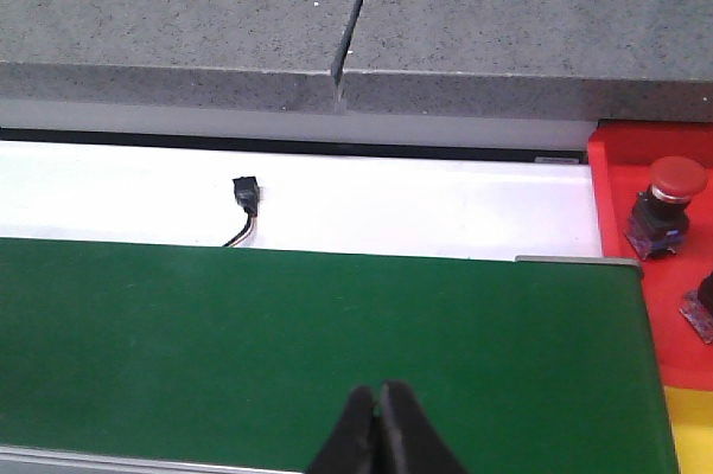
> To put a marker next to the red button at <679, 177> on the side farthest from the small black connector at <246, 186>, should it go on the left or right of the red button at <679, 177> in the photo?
right
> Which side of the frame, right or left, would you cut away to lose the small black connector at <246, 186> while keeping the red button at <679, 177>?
left
